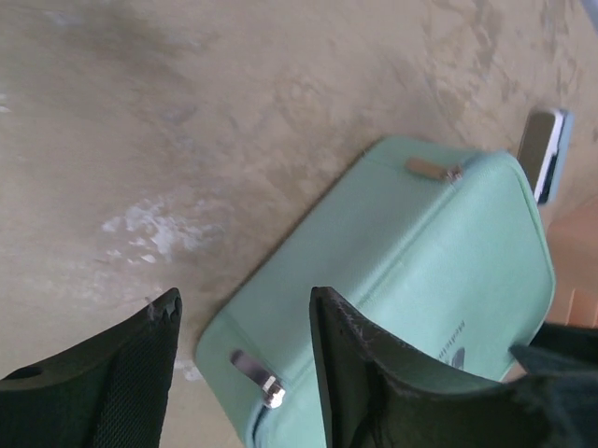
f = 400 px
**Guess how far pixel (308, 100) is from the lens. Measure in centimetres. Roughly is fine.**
That's 28 centimetres.

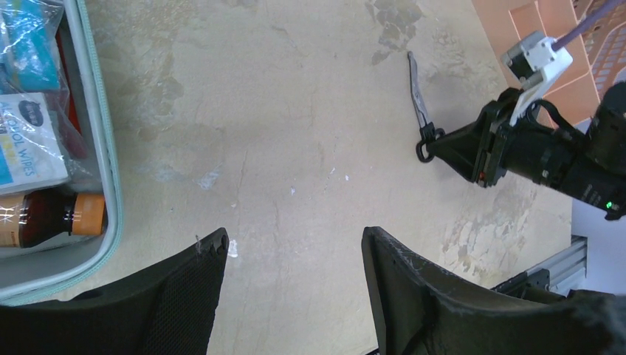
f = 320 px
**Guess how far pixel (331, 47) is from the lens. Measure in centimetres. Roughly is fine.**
That's 35 centimetres.

